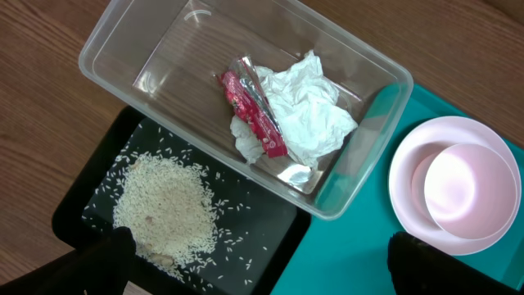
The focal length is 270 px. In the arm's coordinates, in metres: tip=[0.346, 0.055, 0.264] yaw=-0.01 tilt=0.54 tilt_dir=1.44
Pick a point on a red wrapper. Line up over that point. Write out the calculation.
Red wrapper: pixel (239, 79)
Where the gripper would land: (247, 188)
Error right in the picture ≈ -0.013 m
Error up in the picture ≈ 0.135 m
Picture right, in the arm's axes = (cos(yaw), sin(yaw)) = (cos(-0.01), sin(-0.01)) = (1.000, -0.010)
Picture up, in the arm's axes = (-sin(yaw), cos(yaw)) = (0.010, 1.000)
Move = error right · picture right + error up · picture up = -0.013 · (1.000, -0.010) + 0.135 · (0.010, 1.000) = (-0.012, 0.135) m
Target = tip + move = (0.346, 0.055) + (-0.012, 0.135) = (0.334, 0.190) m
Distance to move = √((-0.012)² + 0.135²) = 0.136 m
Lined up before the move (within 0.02 m)? 0.136 ≥ 0.02, so no
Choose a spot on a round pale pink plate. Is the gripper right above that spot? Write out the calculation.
Round pale pink plate: pixel (446, 131)
Where the gripper would land: (247, 188)
Error right in the picture ≈ 0.278 m
Error up in the picture ≈ 0.083 m
Picture right, in the arm's axes = (cos(yaw), sin(yaw)) = (cos(-0.01), sin(-0.01)) = (1.000, -0.010)
Picture up, in the arm's axes = (-sin(yaw), cos(yaw)) = (0.010, 1.000)
Move = error right · picture right + error up · picture up = 0.278 · (1.000, -0.010) + 0.083 · (0.010, 1.000) = (0.279, 0.080) m
Target = tip + move = (0.346, 0.055) + (0.279, 0.080) = (0.625, 0.135) m
Distance to move = √(0.279² + 0.080²) = 0.290 m
Lined up (within 0.02 m)? 0.290 ≥ 0.02, so no
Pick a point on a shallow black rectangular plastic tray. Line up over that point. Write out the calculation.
Shallow black rectangular plastic tray: pixel (74, 230)
Where the gripper would land: (247, 188)
Error right in the picture ≈ -0.218 m
Error up in the picture ≈ -0.055 m
Picture right, in the arm's axes = (cos(yaw), sin(yaw)) = (cos(-0.01), sin(-0.01)) = (1.000, -0.010)
Picture up, in the arm's axes = (-sin(yaw), cos(yaw)) = (0.010, 1.000)
Move = error right · picture right + error up · picture up = -0.218 · (1.000, -0.010) + (-0.055) · (0.010, 1.000) = (-0.219, -0.053) m
Target = tip + move = (0.346, 0.055) + (-0.219, -0.053) = (0.127, 0.002) m
Distance to move = √((-0.219)² + (-0.053)²) = 0.225 m
Lined up before the move (within 0.02 m)? 0.225 ≥ 0.02, so no
